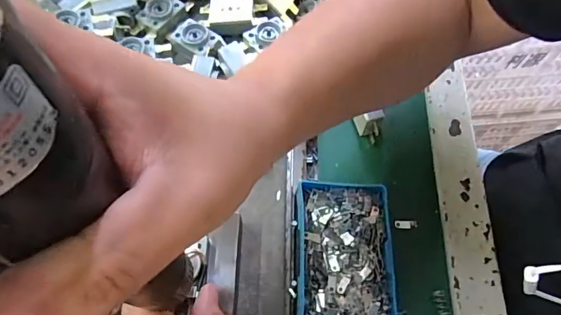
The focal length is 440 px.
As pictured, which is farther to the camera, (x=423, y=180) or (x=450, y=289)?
(x=423, y=180)

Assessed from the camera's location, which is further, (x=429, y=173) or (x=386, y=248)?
(x=429, y=173)

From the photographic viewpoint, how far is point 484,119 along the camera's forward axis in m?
0.901

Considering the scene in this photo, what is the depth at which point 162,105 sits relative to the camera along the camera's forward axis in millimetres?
122

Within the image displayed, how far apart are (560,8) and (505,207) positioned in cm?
19.0

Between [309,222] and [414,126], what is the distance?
135 mm

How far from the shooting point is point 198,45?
1.209 feet

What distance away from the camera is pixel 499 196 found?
404 millimetres

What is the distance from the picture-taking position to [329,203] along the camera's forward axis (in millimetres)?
349

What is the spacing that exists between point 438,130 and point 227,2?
0.711 feet

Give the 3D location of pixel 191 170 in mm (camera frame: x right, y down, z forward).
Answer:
(-25, 4, 122)

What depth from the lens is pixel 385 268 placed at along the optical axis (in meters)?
0.328

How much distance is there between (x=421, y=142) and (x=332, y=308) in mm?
166

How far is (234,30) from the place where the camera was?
38.5 centimetres

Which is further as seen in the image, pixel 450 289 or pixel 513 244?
pixel 513 244

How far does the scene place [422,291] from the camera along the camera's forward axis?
33.5 centimetres

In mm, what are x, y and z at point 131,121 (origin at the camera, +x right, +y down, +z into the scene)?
(-38, -9, 114)

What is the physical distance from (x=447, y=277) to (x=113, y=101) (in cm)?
30.6

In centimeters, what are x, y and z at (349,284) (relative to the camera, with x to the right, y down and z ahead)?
(5.1, 9.4, 32.6)

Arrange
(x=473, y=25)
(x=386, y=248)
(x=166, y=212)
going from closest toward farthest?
1. (x=166, y=212)
2. (x=473, y=25)
3. (x=386, y=248)

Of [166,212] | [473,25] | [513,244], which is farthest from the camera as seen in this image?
[513,244]

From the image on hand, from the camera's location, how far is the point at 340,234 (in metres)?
0.339

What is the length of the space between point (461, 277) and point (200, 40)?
0.282m
